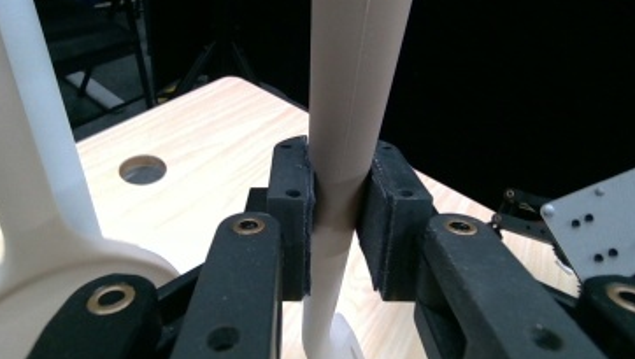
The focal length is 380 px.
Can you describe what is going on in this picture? A black two-fingered gripper is closed around a smooth, pale, upright shaft. Another pale object with a wide curved base stands on the left, and a grey plate with holes is on the right.
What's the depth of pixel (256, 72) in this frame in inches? 63.2
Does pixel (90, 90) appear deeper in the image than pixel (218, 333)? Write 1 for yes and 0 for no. 1
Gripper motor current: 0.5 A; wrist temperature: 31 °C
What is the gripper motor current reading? 0.5 A
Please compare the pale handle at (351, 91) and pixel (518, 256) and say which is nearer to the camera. pale handle at (351, 91)
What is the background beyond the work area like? It is mostly dark, with what looks like black cloth or shadow behind the work area.
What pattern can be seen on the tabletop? Light wood grain
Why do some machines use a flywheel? A flywheel stores rotational energy and helps keep the machine's speed steady.
